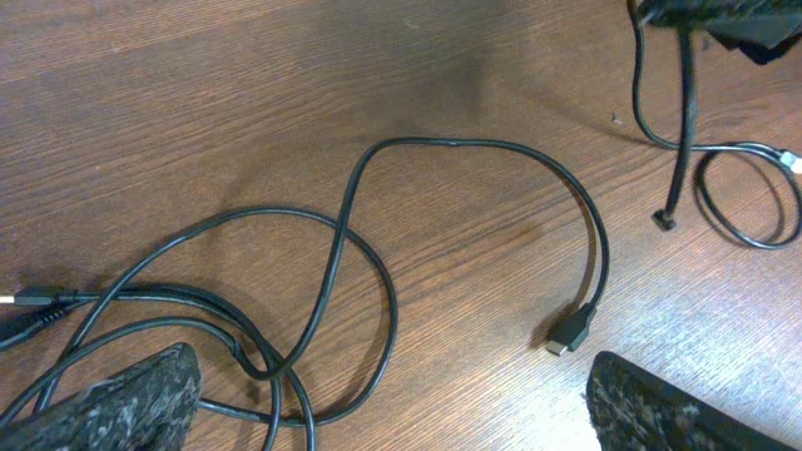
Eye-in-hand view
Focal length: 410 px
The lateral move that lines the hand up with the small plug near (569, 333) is one hundred twenty-seven millimetres right.
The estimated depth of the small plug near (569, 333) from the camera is three hundred five millimetres.
